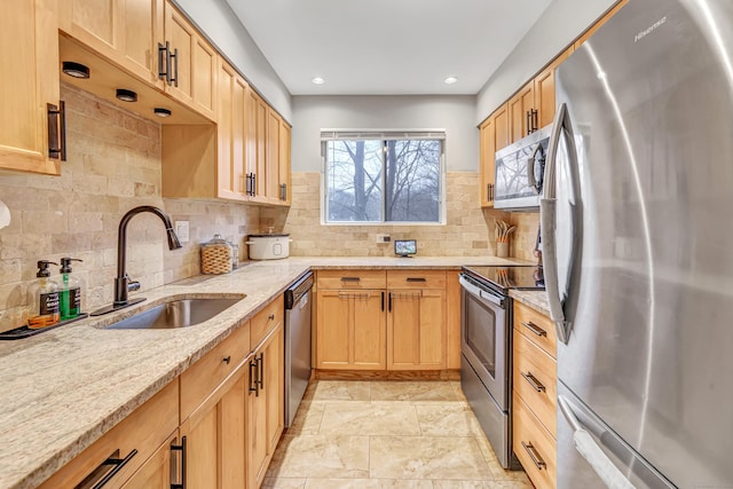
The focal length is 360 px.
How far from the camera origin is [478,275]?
2.30 meters

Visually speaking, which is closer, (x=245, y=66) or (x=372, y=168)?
(x=245, y=66)

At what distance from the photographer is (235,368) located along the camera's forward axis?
4.33 ft

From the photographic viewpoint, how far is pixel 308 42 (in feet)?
8.33

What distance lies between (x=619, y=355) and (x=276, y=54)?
281 cm

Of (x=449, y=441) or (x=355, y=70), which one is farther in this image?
(x=355, y=70)

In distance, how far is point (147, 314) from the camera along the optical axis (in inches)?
60.4

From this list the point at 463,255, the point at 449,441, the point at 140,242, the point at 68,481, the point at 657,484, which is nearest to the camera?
the point at 68,481

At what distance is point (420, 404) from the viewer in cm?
255

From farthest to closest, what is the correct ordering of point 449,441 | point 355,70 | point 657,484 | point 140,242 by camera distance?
1. point 355,70
2. point 449,441
3. point 140,242
4. point 657,484

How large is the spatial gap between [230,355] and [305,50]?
2285mm

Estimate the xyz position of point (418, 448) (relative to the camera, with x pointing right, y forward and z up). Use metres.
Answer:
(0.30, 2.04, -1.16)

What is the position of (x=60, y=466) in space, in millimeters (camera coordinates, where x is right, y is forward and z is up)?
(-462, 542, -335)

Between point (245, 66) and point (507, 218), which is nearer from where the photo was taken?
point (245, 66)

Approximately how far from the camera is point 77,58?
1.16m

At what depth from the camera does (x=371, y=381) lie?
9.62 feet

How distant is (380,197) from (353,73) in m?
1.17

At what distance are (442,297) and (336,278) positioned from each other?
859 mm

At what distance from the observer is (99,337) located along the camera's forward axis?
1.08 m

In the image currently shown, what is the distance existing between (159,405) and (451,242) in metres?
3.03

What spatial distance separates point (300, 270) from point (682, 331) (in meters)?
2.09

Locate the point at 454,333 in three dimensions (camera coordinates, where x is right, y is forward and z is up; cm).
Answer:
(70, 285, -71)

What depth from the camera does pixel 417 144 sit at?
3645 mm
